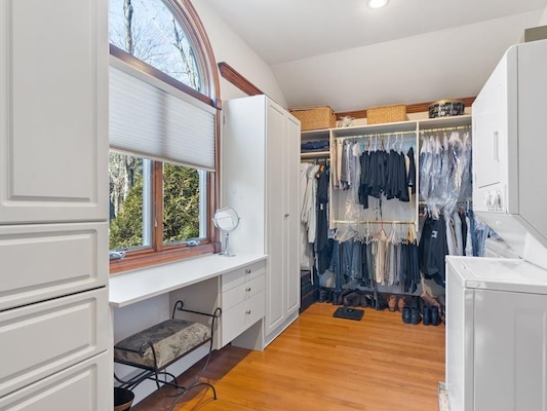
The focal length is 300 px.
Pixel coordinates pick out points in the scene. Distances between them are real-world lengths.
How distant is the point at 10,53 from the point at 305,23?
241cm

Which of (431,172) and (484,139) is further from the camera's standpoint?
(431,172)

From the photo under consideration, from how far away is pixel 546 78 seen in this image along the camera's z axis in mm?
1106

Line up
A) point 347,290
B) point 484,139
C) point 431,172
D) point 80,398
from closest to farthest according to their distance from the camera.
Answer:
point 80,398, point 484,139, point 431,172, point 347,290

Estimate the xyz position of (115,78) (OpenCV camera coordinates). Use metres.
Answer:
(-0.90, -0.72, 1.76)

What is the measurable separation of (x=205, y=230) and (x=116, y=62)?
136 centimetres

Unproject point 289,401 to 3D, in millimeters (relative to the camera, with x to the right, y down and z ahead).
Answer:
(103, 1195, 1795)

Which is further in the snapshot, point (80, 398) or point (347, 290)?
point (347, 290)

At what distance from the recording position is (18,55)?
945mm

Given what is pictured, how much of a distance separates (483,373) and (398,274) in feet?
7.30

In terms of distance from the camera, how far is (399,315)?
3204 millimetres

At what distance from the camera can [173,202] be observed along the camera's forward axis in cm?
231

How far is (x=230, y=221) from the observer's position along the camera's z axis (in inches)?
91.6

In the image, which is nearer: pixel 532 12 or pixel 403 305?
pixel 532 12

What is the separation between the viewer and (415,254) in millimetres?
3182

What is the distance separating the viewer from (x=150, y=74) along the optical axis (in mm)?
2044

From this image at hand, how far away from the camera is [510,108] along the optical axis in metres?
1.15

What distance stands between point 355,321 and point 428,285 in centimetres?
108

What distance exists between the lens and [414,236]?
10.7 ft

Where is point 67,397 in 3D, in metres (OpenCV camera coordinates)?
(-0.71, 0.67, 1.06)

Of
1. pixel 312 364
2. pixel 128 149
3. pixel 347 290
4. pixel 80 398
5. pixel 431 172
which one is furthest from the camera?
pixel 347 290

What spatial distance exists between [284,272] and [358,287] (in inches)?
55.9

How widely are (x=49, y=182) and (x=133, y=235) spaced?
1.03 m
